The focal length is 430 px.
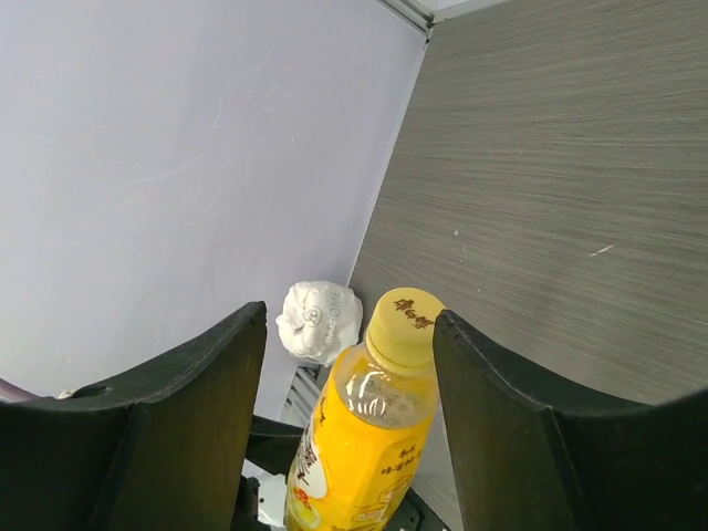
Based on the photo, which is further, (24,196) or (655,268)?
(24,196)

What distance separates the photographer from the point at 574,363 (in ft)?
1.476

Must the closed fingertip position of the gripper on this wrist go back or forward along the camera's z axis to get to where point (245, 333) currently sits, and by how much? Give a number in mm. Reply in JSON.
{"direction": "back", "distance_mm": 27}

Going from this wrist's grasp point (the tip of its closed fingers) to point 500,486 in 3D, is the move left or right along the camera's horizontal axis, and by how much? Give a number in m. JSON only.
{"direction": "right", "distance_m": 0.030}

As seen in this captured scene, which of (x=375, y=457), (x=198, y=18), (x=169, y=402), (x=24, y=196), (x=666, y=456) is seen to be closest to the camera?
(x=666, y=456)

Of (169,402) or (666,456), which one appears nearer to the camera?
(666,456)

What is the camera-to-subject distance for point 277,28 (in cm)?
69.7

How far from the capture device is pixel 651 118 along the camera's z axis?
0.439 meters

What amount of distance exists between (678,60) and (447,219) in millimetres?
315

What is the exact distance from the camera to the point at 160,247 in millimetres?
698

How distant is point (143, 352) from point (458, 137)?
62.4 centimetres

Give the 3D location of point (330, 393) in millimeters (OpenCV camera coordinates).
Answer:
(-12, 60, 204)

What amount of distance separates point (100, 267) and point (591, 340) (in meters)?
0.675

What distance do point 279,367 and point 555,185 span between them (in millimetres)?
616

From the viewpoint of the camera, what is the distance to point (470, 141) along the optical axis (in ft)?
2.096

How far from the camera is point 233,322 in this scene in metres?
0.125

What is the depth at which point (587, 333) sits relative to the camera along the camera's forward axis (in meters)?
0.445

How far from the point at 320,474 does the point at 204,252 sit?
1.929 ft

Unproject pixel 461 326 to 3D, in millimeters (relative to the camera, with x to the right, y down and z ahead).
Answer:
(30, 17, 121)

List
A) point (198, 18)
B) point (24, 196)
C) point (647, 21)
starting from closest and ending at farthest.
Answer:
point (647, 21)
point (24, 196)
point (198, 18)

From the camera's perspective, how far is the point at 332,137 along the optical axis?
79.9 cm

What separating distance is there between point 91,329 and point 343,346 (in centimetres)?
40.2

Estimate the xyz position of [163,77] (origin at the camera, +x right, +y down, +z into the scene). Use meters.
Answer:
(-0.284, -0.276, 0.635)

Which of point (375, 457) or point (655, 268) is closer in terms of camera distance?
point (375, 457)

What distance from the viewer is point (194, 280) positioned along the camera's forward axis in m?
0.740

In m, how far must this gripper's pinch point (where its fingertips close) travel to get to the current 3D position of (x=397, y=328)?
0.037

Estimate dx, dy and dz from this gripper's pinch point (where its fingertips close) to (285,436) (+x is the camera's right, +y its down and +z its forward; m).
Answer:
(-0.045, 0.101, 0.149)
